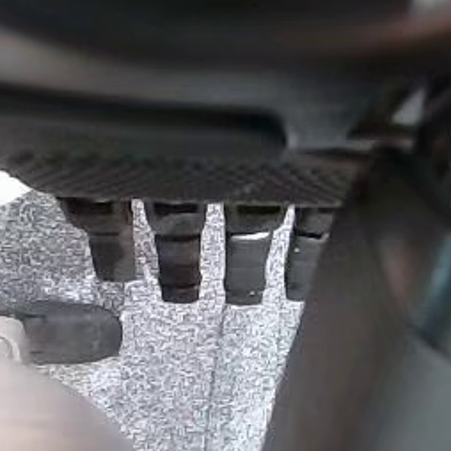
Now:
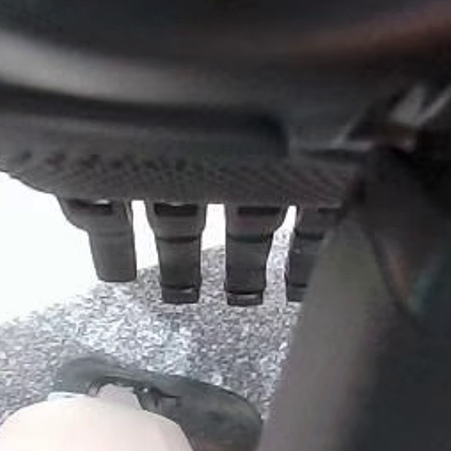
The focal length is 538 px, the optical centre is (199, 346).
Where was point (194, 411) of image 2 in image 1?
[59, 324]
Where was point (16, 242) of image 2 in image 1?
out of view
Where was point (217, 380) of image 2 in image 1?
[75, 298]
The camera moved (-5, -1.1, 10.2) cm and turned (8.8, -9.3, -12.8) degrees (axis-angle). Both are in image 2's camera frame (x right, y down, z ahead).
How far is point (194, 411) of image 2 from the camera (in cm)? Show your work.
In image 1: (59, 324)
Lens distortion: small
With the camera's turn undone = (59, 324) rotated by (-8.8, 9.3, 12.8) degrees = (147, 386)
Shift in x = 147 − 194 = -47 px
Pixels from centre = 147 − 199 = -52 px
Depth = (focal length × move right − pixels from centre × move ahead) / shift = (538 × (-5) − (-52) × 10.2) / (-47) = (-2690 − (-530.4)) / (-47) = -2159.6 / (-47) = 45.9 cm
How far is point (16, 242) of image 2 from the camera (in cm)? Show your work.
In image 1: out of view, so can't triangulate
Depth ≈ 48.6 cm
